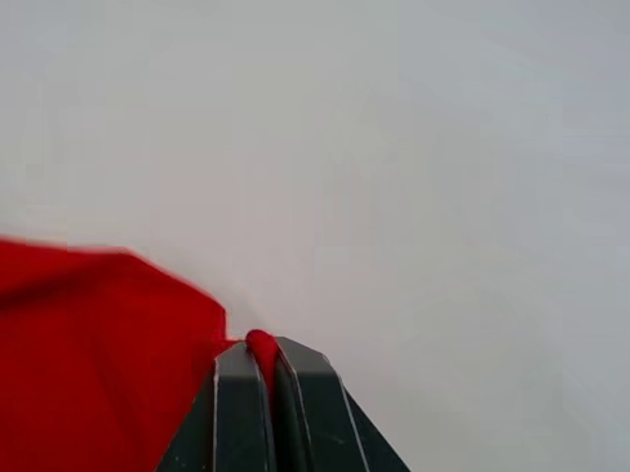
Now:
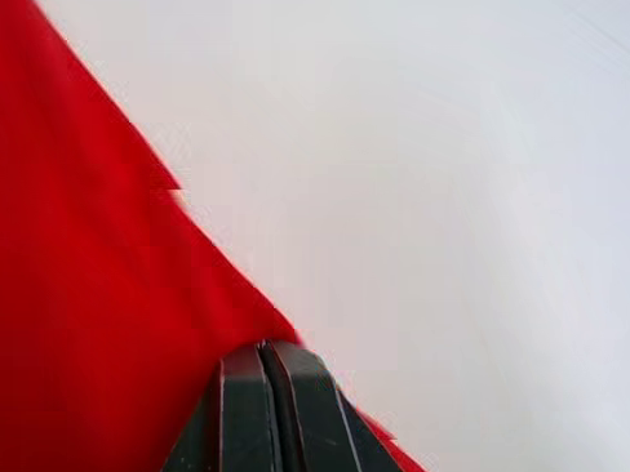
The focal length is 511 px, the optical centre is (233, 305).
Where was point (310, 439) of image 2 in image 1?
on the gripper
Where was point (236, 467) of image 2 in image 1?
on the gripper
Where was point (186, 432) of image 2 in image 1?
on the gripper
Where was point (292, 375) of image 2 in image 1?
on the gripper
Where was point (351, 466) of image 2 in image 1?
on the gripper
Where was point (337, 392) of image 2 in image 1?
on the gripper
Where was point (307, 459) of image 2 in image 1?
on the gripper
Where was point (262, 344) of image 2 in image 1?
on the gripper
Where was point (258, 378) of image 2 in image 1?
on the gripper
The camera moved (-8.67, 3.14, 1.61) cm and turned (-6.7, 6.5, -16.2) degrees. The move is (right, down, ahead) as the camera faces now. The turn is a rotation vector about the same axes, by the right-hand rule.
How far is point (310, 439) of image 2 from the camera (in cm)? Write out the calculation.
Same point in image 1: it moves with the camera, so can't triangulate
Estimated depth ≈ 6.3 cm
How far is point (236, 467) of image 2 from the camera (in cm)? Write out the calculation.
Same point in image 1: it moves with the camera, so can't triangulate
Estimated depth ≈ 6.0 cm
